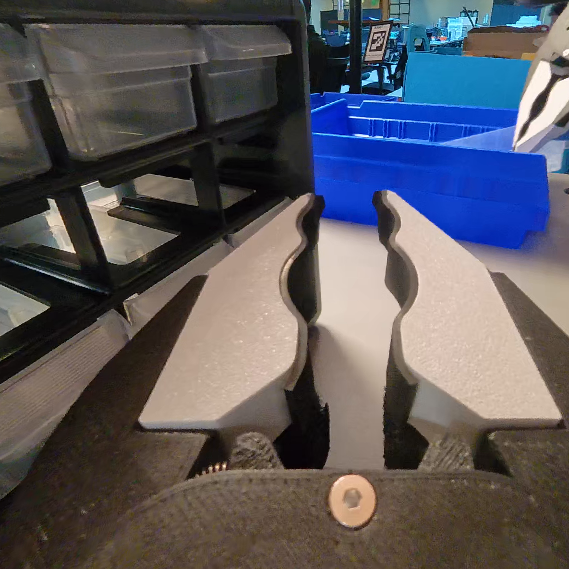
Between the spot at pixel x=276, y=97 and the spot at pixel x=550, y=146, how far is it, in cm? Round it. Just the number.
33
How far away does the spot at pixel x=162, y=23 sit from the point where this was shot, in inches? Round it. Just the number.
5
